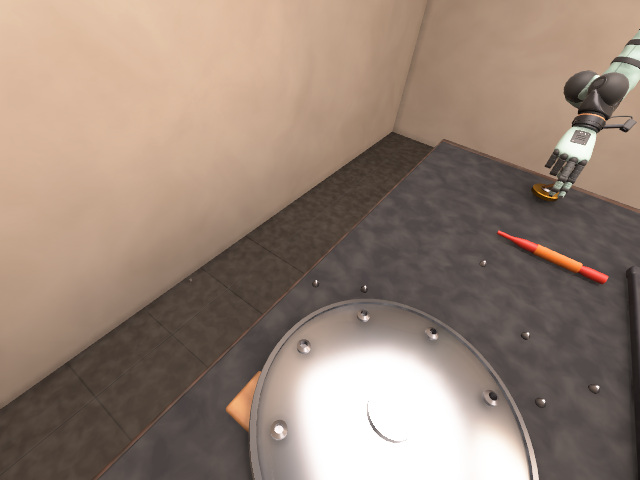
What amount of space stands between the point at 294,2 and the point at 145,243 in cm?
111.1

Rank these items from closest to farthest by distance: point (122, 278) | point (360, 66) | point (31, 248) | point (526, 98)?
point (31, 248) → point (122, 278) → point (360, 66) → point (526, 98)

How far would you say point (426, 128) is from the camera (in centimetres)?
264.0

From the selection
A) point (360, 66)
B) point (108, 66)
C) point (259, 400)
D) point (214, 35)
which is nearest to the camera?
point (259, 400)

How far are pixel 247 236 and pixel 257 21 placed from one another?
3.219 feet

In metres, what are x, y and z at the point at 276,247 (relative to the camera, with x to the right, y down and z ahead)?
(-0.234, 0.040, 1.657)

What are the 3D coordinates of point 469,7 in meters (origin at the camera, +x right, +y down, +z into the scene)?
(0.997, -1.550, 2.052)

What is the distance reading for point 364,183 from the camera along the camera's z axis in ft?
7.151

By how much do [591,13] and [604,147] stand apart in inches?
31.65

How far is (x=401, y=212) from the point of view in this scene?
0.783m

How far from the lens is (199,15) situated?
0.945m

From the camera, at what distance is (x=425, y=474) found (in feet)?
1.250

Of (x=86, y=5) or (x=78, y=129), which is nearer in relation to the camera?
(x=86, y=5)

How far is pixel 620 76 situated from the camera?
0.721m

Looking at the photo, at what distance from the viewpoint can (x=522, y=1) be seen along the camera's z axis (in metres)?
1.891

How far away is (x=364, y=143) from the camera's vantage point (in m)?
2.445

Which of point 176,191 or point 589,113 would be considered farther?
point 176,191

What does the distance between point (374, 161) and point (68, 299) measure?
2047 millimetres

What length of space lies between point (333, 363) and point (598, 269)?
666 mm

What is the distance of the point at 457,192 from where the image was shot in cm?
87.3

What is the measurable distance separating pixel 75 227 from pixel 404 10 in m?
2.178

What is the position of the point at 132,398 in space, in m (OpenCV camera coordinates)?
(-0.656, 0.555, 1.077)

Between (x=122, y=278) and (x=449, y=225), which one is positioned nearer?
(x=449, y=225)
